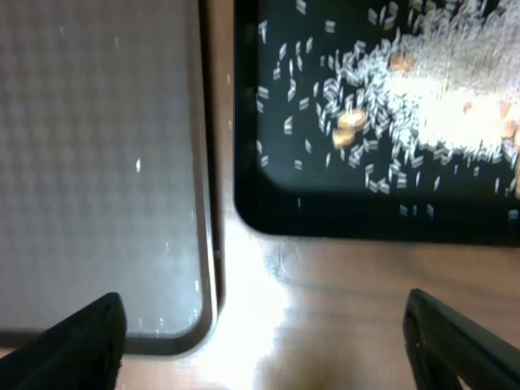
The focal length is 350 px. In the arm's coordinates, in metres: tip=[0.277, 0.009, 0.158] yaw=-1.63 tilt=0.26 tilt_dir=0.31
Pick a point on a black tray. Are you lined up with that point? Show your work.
Black tray: pixel (315, 200)
Spot straight below the gripper: (280, 200)
Error right in the picture ≈ 0.025 m
Error up in the picture ≈ -0.001 m
Picture right, in the arm's axes = (cos(yaw), sin(yaw)) = (cos(-1.63), sin(-1.63)) = (-0.059, -0.998)
Picture up, in the arm's axes = (-sin(yaw), cos(yaw)) = (0.998, -0.059)
Move = error right × picture right + error up × picture up = 0.025 × (-0.059, -0.998) + (-0.001) × (0.998, -0.059) = (-0.002, -0.025) m
Target = tip + move = (0.277, 0.009) + (-0.002, -0.025) = (0.275, -0.016) m
Length of the move = √((-0.002)² + (-0.025)²) = 0.025 m
Lined up (within 0.02 m)? 0.025 ≥ 0.02, so no
